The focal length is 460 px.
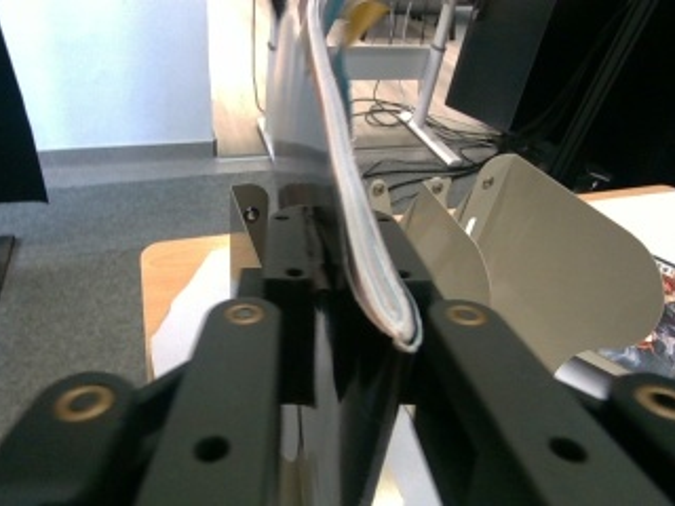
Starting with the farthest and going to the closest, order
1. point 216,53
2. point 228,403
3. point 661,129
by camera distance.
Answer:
1. point 216,53
2. point 661,129
3. point 228,403

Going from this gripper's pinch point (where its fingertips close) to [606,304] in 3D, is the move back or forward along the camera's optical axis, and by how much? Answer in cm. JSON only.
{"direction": "forward", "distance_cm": 17.4}

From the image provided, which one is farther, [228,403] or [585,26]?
[585,26]

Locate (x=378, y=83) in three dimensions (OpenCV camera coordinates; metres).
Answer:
(0.231, -0.988, 2.682)

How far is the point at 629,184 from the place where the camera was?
175.4 centimetres

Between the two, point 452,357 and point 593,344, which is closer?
point 452,357

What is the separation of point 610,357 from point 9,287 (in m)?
1.38

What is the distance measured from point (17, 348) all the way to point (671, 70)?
2068mm

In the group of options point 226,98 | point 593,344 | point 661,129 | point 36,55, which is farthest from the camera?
point 226,98

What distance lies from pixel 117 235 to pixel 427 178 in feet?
4.10

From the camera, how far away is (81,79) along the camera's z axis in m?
1.49

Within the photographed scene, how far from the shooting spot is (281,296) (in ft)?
0.28

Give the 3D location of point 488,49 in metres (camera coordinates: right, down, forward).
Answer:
(0.640, -0.873, 2.012)

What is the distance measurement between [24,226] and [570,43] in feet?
6.64

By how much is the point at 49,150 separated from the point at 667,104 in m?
2.13

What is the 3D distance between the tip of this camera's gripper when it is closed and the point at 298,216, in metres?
0.02

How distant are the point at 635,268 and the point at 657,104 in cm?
167.8

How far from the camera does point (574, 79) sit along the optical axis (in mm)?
1802

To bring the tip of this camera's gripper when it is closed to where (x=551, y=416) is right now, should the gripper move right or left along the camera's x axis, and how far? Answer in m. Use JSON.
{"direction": "right", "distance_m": 0.025}

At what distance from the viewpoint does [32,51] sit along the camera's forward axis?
1.38 m

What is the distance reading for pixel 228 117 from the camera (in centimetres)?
216.0

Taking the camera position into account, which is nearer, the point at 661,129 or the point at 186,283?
the point at 186,283

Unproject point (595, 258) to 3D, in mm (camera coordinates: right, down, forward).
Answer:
(155, 3, 289)

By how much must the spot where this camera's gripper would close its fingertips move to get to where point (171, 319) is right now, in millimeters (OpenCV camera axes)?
(-144, 50, 272)

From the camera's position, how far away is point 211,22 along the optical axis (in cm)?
159.1

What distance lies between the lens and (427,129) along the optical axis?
2290mm

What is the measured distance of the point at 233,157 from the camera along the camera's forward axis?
1880 millimetres
